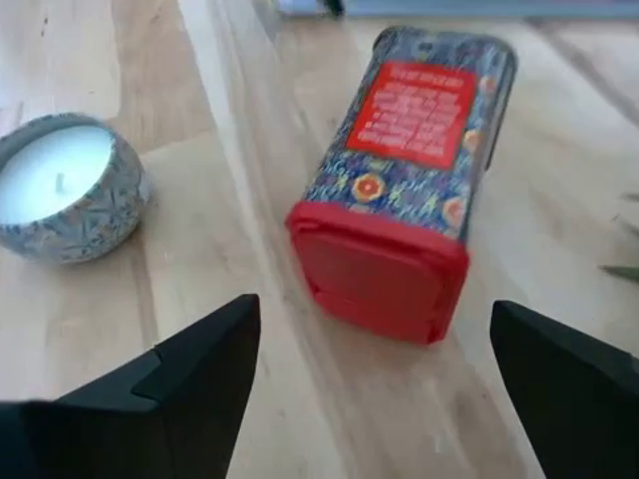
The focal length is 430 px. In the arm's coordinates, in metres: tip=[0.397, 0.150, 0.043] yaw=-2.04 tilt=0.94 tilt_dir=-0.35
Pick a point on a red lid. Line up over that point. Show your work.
Red lid: at (385, 266)
Spot straight below the gripper: (391, 369)
Error right in the picture ≈ 0.003 m
Error up in the picture ≈ 0.010 m
Picture right, in the arm's axes = (cos(yaw), sin(yaw)) = (cos(-2.04), sin(-2.04)) = (-0.452, -0.892)
Picture up, in the arm's axes = (-sin(yaw), cos(yaw)) = (0.892, -0.452)
Move = error right · picture right + error up · picture up = 0.003 · (-0.452, -0.892) + 0.010 · (0.892, -0.452) = (0.008, -0.007) m
New position = tip + move = (0.397, 0.150) + (0.008, -0.007) = (0.405, 0.143) m
Length of the move = √(0.008² + (-0.007)²) = 0.011 m
Lined up before the move (within 0.02 m)? 0.011 < 0.02, so yes
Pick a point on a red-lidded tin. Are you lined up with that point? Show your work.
Red-lidded tin: at (377, 220)
Spot straight below the gripper: (391, 369)
Error right in the picture ≈ 0.001 m
Error up in the picture ≈ 0.017 m
Picture right, in the arm's axes = (cos(yaw), sin(yaw)) = (cos(-2.04), sin(-2.04)) = (-0.452, -0.892)
Picture up, in the arm's axes = (-sin(yaw), cos(yaw)) = (0.892, -0.452)
Move = error right · picture right + error up · picture up = 0.001 · (-0.452, -0.892) + 0.017 · (0.892, -0.452) = (0.015, -0.009) m
New position = tip + move = (0.397, 0.150) + (0.015, -0.009) = (0.412, 0.141) m
Length of the move = √(0.015² + (-0.009)²) = 0.017 m
Lined up (within 0.02 m)? 0.017 < 0.02, so yes
